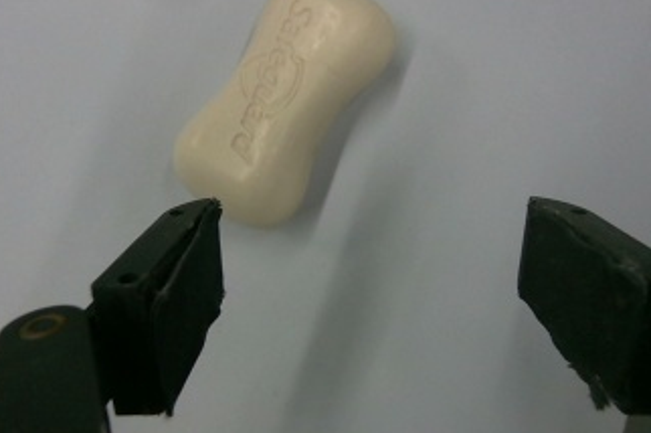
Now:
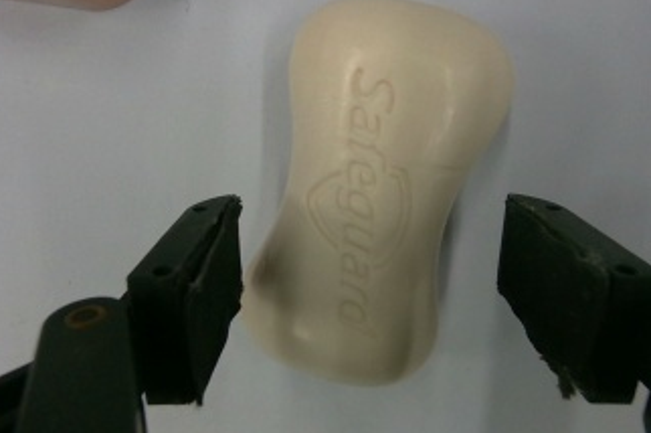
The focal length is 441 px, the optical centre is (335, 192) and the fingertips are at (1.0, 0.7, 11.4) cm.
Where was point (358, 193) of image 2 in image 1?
[272, 68]
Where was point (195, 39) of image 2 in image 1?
out of view
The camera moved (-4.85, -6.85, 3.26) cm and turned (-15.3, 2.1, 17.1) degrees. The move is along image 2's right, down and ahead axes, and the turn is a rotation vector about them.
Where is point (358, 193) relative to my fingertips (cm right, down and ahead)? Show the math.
Same point in image 1: (272, 68)
Lens distortion: small
Without the rotation = (272, 68) rotated by (15.3, -2.1, -17.1) degrees = (190, -41)
Parallax in y = -41 - 193 = -234 px
Pixels from centre = -41 - 192 = -233 px
Depth = (focal length × move down - pixels from centre × move ahead) / parallax = (441 × (-6.85) - (-233) × 3.26) / (-234) = (-3020.85 - (-759.58)) / (-234) = -2261.27 / (-234) = 9.7 cm
Right of the camera = (x - centre x) × depth / focal length = (358 - 335) × 9.7 / 441 = 0.5 cm
Down from the camera = (y - centre y) × depth / focal length = (193 - 192) × 9.7 / 441 = 0.0 cm
From the fingertips = (right, down, depth) - fingertips = (0.5, 0.0, 9.7) - (1.0, 0.7, 11.4) = (-0.5, -0.7, -1.7) cm
Between the fingers? maybe
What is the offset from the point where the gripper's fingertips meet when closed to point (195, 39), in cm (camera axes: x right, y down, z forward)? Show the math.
Same point in image 1: out of view, so can't triangulate
Depth by eye ≈ 12.4 cm
Right of the camera = (x - centre x) × depth / focal length = (195 - 335) × 12.4 / 441 = -3.9 cm
Down from the camera = (y - centre y) × depth / focal length = (39 - 192) × 12.4 / 441 = -4.3 cm
From the fingertips = (right, down, depth) - fingertips = (-3.9, -4.3, 12.4) - (1.0, 0.7, 11.4) = (-4.9, -5.0, 1.0) cm
Between the fingers? no
